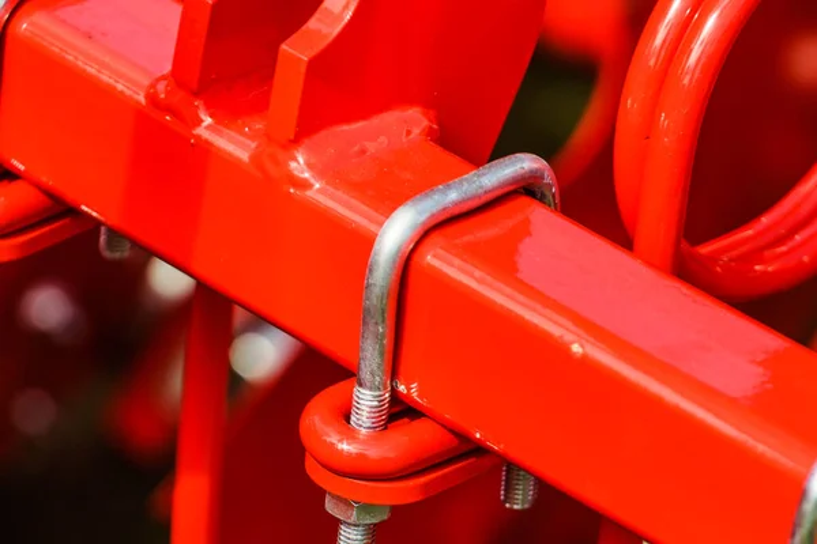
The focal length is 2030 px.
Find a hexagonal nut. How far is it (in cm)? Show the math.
Location: (356, 510)
Edge pixels: (326, 505), (388, 516)
Apparent size = sqrt((388 - 326)^2 + (516 - 505)^2) = 63 px
Real size: about 2.2 cm
Depth = focal length * real size / apparent size = 2030 * 2.2 / 63 = 70.9 cm
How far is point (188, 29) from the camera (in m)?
0.73
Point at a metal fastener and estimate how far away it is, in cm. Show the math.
Location: (390, 287)
Edge pixels: (346, 540), (471, 173)
Apparent size = sqrt((471 - 346)^2 + (540 - 173)^2) = 388 px
Real size: about 12.9 cm
Depth = focal length * real size / apparent size = 2030 * 12.9 / 388 = 67.5 cm
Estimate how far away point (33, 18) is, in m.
0.78
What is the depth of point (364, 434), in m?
0.67
